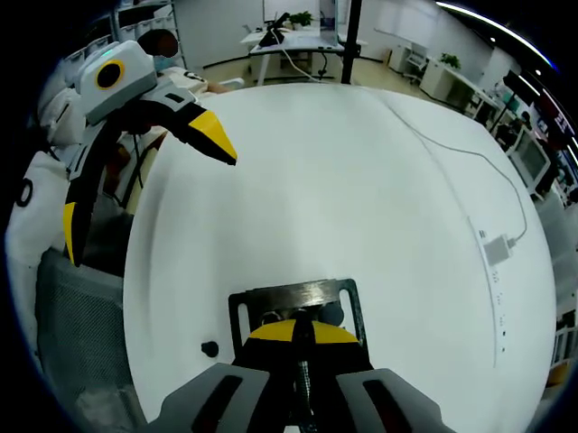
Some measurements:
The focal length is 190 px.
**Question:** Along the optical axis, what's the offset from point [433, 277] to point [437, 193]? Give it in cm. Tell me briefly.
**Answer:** The front-to-back separation from point [433, 277] back to point [437, 193] is 6.0 cm.

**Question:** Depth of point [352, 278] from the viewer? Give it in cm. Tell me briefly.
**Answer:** Measured from the camera, point [352, 278] is 20.3 cm away.

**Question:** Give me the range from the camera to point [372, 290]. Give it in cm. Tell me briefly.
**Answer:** The depth of point [372, 290] is 19.7 cm.

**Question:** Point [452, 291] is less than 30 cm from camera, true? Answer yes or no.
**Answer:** yes

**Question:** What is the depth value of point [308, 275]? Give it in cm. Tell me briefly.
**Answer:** Along the camera's viewing axis, point [308, 275] is 20.4 cm out.

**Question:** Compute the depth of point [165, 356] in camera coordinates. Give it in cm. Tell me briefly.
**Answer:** The distance between the lens and point [165, 356] is 15.1 cm.

